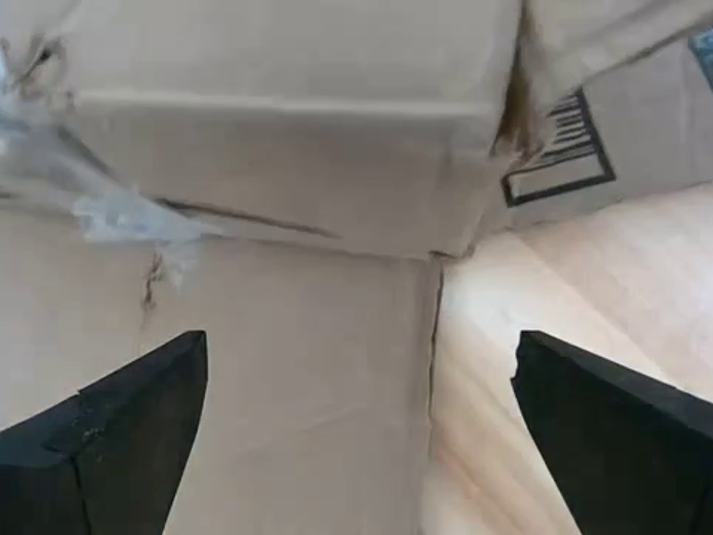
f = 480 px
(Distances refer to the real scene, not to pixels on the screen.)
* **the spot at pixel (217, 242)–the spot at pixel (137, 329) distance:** 54 mm.
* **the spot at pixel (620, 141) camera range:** 194 mm.
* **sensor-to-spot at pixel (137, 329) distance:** 212 mm.
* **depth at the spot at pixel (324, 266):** 203 mm.
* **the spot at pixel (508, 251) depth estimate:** 194 mm.
